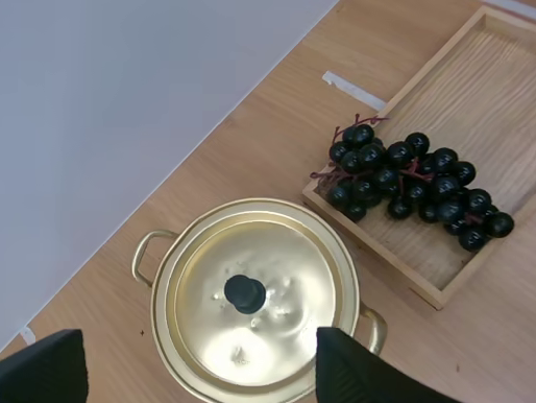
the black knob width, estimated: 3.4cm
the wooden tray z distance from camera: 38.3cm
camera range to the lid: 32.5cm
point-to-point distance the black knob at (243, 291)–the lid at (260, 273): 3.2cm
the black knob distance from viewpoint: 29.8cm
